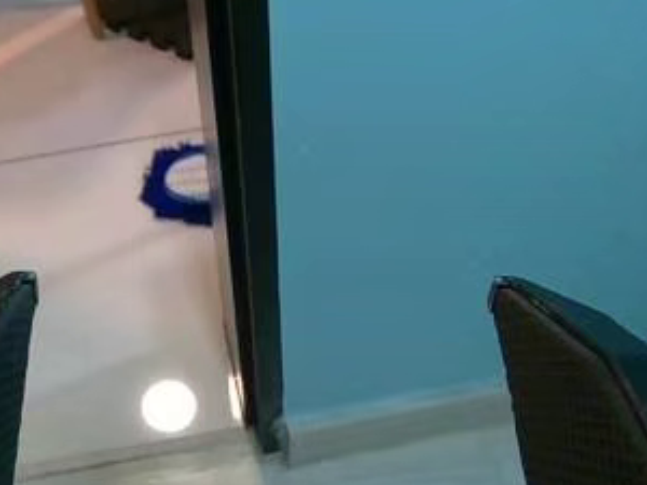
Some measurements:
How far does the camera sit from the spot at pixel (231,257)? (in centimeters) Approx. 71.1 cm
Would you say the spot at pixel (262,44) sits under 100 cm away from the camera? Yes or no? Yes
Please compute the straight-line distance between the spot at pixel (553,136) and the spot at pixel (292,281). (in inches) Approx. 8.8 in
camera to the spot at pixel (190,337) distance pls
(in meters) Approx. 1.002 m
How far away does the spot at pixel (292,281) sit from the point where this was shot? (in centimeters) Approx. 71.8 cm
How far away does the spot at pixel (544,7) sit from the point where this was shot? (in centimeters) Approx. 56.5 cm
